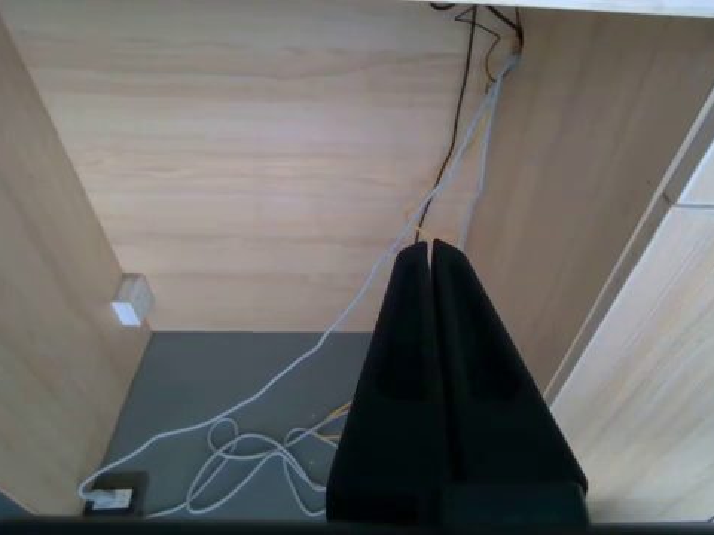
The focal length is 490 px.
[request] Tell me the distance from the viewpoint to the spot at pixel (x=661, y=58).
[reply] 35.9 cm.
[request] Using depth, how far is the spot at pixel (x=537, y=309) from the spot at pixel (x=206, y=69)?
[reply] 59.4 cm.
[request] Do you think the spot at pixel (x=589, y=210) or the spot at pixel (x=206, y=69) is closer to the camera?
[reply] The spot at pixel (x=589, y=210).
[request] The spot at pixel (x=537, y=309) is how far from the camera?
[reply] 58.8 cm.
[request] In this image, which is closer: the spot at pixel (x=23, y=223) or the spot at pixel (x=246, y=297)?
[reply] The spot at pixel (x=23, y=223).
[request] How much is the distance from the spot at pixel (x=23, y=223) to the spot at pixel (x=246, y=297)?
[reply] 44.7 cm.
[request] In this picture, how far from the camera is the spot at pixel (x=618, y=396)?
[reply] 55.1 cm.
